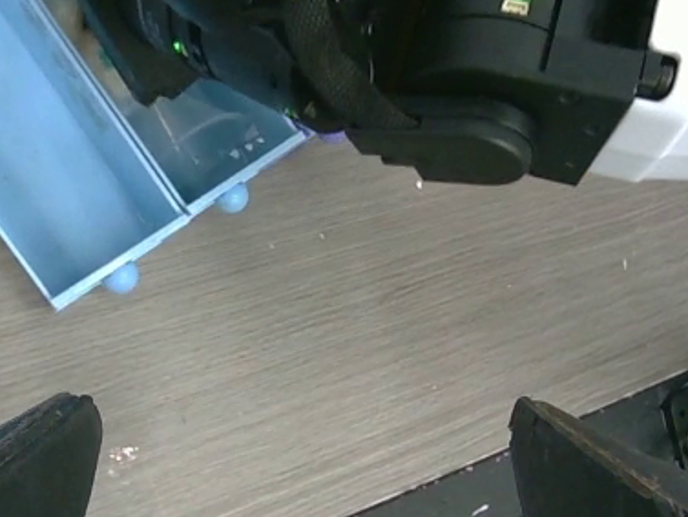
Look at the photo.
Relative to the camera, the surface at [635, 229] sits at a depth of 56 cm.
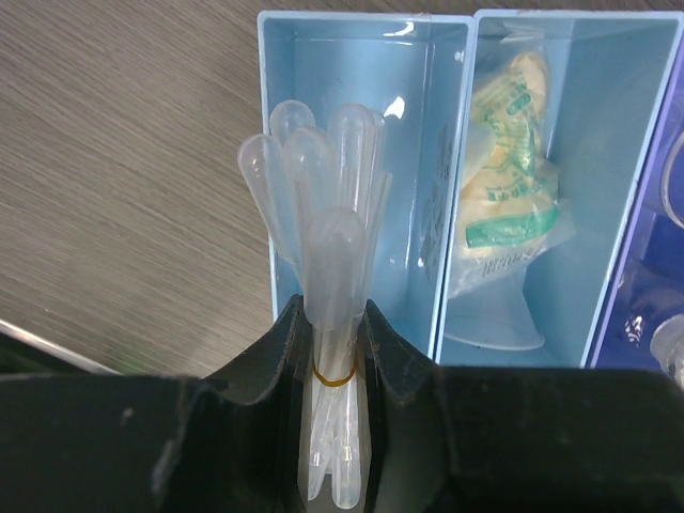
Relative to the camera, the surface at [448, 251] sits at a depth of 18 cm.
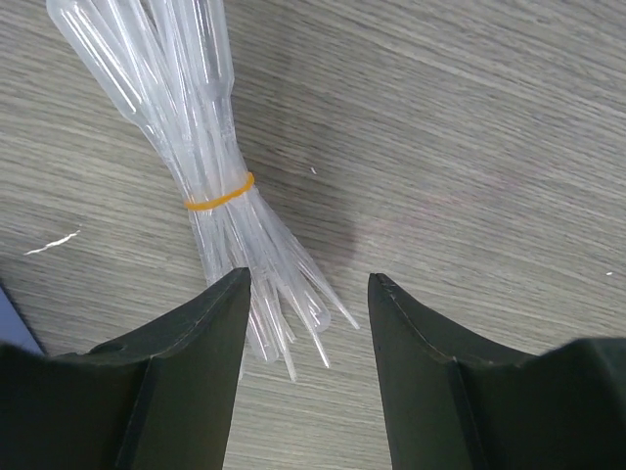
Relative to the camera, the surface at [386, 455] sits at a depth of 22 cm.
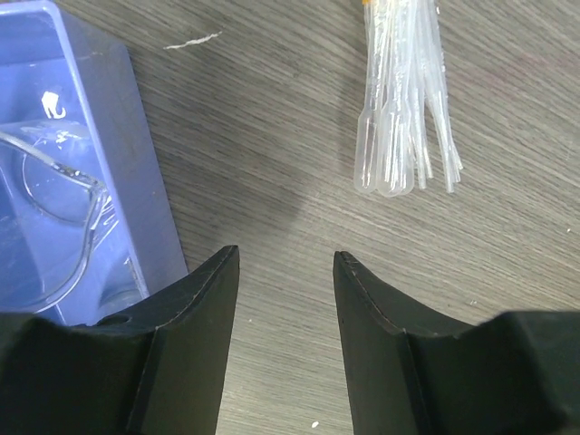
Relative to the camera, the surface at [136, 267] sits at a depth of 11 cm.
